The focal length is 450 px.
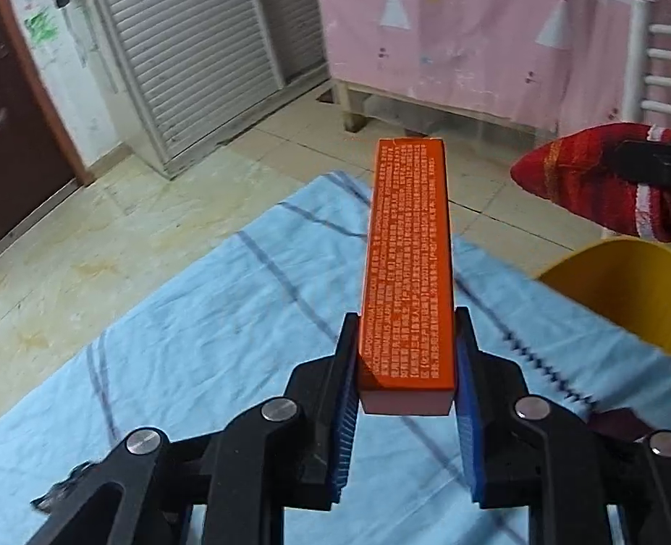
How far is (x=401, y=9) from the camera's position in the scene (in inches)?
49.81

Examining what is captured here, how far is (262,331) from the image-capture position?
0.297 meters

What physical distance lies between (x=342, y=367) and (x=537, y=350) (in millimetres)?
183

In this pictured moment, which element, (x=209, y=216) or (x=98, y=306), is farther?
(x=209, y=216)

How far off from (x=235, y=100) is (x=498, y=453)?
7.180 feet

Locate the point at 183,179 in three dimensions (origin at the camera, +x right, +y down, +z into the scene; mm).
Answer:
(-712, -406, 1944)

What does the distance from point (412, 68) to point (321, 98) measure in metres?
0.854

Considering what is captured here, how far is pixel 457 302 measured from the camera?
27.9cm

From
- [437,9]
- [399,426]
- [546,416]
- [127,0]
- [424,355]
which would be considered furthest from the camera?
[127,0]

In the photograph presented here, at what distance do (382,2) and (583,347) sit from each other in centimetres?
143.1

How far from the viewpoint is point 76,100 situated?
1.965 metres

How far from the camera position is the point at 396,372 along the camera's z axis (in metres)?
0.102

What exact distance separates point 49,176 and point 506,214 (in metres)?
2.304

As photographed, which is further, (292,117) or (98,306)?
(292,117)

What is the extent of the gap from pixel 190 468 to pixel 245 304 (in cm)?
24.3

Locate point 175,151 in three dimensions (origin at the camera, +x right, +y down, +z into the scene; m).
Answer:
(-0.759, -0.535, 1.925)

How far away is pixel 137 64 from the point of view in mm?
1591

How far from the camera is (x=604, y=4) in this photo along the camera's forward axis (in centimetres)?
84.6

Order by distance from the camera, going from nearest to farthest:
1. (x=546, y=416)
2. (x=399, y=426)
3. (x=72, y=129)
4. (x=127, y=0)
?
(x=546, y=416) < (x=399, y=426) < (x=127, y=0) < (x=72, y=129)

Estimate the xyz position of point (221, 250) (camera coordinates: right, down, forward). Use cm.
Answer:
(-9.3, -1.6, 35.2)

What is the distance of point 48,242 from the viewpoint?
1.912 metres

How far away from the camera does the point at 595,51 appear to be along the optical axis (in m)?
0.934
